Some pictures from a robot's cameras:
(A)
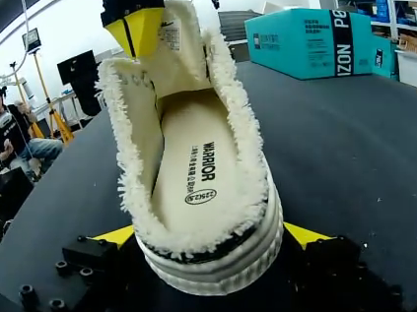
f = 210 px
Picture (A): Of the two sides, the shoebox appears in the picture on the right.
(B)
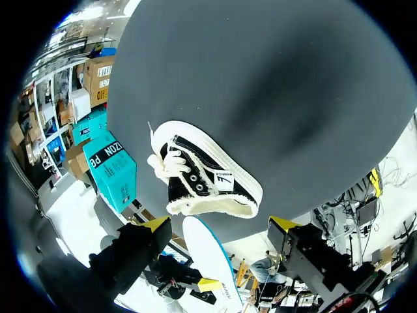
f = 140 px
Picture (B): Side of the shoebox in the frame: left.
